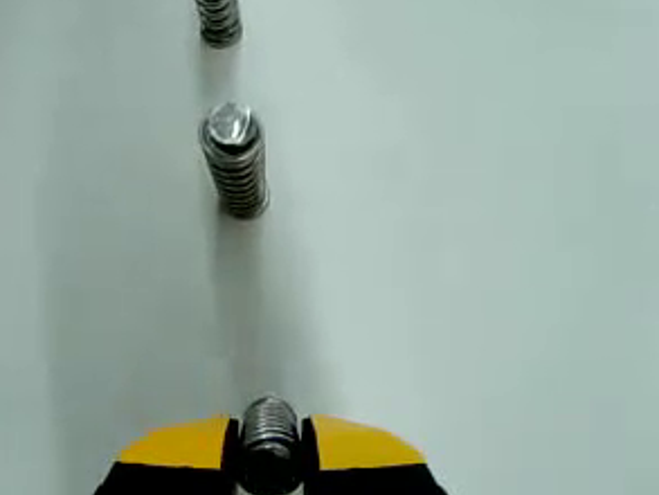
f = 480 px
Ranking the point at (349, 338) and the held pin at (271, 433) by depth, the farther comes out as the point at (349, 338).
